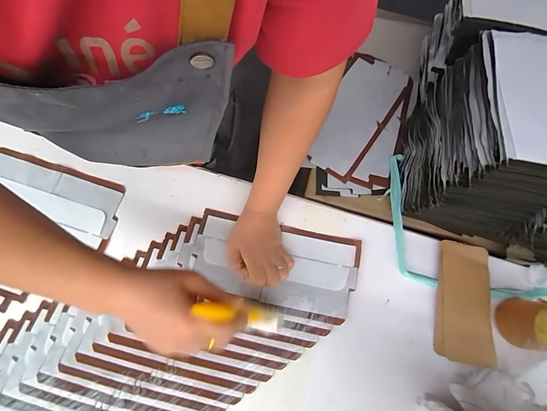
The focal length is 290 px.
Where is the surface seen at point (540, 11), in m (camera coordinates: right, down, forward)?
(0.365, -0.264, 0.391)

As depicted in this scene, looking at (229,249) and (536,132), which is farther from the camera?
(229,249)

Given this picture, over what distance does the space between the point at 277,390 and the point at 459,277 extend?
1.007 feet

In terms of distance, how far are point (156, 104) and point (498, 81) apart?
0.35 meters

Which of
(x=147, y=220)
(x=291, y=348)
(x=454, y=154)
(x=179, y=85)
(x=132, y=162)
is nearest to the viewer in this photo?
(x=179, y=85)

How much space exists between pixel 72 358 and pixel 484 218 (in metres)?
0.58

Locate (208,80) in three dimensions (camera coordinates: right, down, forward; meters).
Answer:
(-0.044, -0.085, 0.195)

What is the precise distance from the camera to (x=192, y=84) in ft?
0.65

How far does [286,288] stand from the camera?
1.371ft

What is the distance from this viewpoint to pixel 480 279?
0.42 meters

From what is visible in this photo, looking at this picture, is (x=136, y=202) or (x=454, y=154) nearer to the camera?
(x=454, y=154)

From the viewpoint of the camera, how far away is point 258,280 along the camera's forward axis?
1.254 ft

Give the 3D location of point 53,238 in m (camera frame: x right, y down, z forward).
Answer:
(-0.181, 0.027, 0.235)

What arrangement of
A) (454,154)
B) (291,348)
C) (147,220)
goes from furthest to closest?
1. (147,220)
2. (291,348)
3. (454,154)

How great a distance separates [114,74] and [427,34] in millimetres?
613

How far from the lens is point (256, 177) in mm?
401

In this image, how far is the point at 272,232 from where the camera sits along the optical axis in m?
0.41

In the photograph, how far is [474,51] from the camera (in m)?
0.35

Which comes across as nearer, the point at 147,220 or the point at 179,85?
the point at 179,85

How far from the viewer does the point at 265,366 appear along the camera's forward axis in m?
0.39

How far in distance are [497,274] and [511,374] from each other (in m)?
0.14

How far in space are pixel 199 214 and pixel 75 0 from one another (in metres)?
0.33

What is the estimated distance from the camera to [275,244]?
1.329 feet
